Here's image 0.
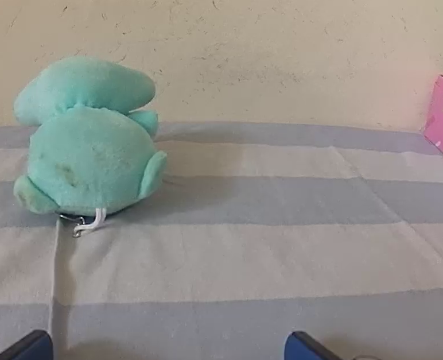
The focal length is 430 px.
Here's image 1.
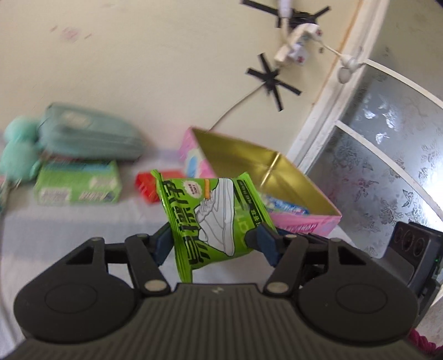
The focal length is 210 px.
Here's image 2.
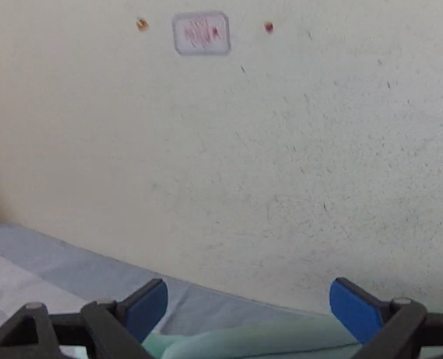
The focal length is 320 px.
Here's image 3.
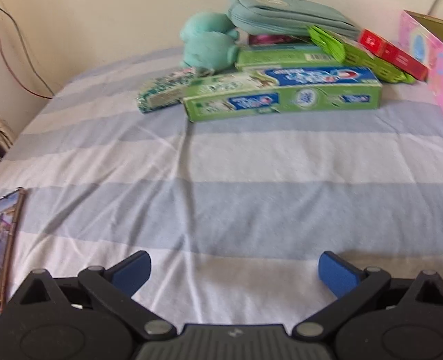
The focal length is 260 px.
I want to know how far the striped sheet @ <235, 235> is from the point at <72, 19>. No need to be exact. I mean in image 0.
Roughly 9 in.
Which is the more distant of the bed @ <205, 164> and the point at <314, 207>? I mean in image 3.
The bed @ <205, 164>.
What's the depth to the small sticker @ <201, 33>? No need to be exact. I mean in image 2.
Roughly 6 in.
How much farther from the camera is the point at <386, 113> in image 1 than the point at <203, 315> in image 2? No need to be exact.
9 in.
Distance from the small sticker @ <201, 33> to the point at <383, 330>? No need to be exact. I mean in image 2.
Roughly 6 in.
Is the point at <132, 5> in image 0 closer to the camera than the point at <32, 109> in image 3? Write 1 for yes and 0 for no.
1
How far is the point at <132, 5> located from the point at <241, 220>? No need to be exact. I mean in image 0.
Roughly 8 in.
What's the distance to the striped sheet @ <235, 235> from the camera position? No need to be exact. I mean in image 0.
Roughly 9 in.
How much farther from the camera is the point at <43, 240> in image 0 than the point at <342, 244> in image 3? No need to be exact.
2 in.
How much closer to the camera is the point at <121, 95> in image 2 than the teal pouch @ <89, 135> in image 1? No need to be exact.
3 in.
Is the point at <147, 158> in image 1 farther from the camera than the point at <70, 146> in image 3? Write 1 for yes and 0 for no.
1
